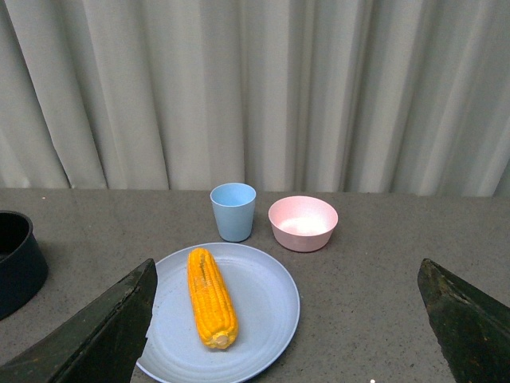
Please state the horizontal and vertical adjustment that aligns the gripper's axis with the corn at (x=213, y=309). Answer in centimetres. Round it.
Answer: It's 6 centimetres left and 23 centimetres down.
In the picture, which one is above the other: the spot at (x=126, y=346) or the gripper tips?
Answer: The gripper tips appear above the spot at (x=126, y=346) in the picture.
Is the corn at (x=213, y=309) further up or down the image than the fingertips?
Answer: In the image, the corn at (x=213, y=309) appears further down.
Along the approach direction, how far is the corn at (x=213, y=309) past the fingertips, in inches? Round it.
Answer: Something like 7 inches.
